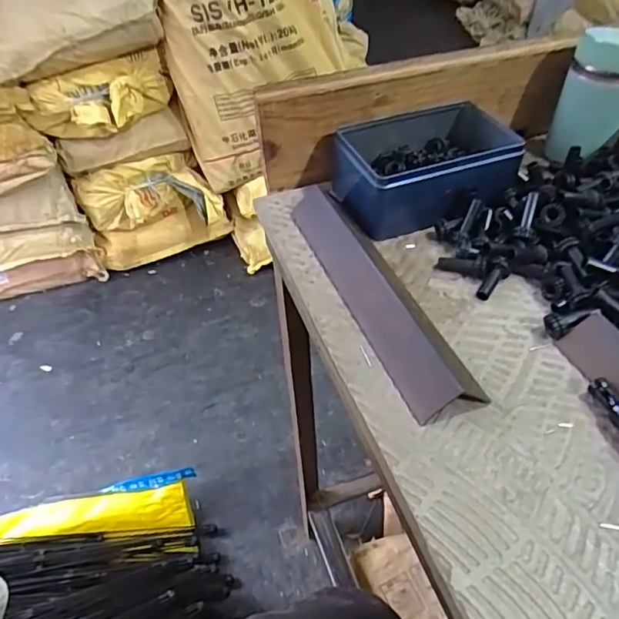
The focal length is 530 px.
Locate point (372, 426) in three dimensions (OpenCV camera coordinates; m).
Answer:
(0.039, 0.073, 0.331)

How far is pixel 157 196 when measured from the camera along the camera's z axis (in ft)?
5.38

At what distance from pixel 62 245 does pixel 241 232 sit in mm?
538

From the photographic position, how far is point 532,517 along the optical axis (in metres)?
0.29

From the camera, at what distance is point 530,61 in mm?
516

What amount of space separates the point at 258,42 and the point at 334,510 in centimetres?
111.9

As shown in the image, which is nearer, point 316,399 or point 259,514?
point 259,514

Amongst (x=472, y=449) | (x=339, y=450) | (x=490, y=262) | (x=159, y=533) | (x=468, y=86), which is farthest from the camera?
(x=339, y=450)

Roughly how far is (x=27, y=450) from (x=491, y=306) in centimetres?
122.9

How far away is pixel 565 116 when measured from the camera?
21.16 inches

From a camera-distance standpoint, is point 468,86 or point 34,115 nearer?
point 468,86

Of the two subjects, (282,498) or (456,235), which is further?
(282,498)

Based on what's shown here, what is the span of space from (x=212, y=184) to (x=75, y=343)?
61.4cm

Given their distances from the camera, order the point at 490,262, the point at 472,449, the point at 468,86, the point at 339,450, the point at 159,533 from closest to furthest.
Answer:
the point at 472,449
the point at 490,262
the point at 468,86
the point at 159,533
the point at 339,450

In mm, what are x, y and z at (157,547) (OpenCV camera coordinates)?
(-299, 467, 1049)

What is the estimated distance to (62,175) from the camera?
1510 mm

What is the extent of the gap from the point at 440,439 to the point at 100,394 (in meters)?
1.23

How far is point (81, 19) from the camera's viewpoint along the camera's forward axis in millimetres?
1301

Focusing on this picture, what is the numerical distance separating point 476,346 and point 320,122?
0.815ft

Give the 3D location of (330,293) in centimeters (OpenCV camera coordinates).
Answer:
(1.7, -1.2, 41.9)

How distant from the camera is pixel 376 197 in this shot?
1.431 feet

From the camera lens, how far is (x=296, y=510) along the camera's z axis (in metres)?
1.13

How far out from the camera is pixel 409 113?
51.0cm
